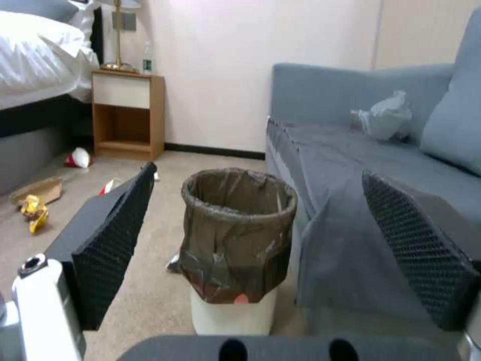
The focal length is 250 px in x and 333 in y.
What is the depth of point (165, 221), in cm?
97.1
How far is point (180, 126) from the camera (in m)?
1.840
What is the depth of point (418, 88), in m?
1.095
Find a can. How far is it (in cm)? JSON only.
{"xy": [236, 250], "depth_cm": 43.5}
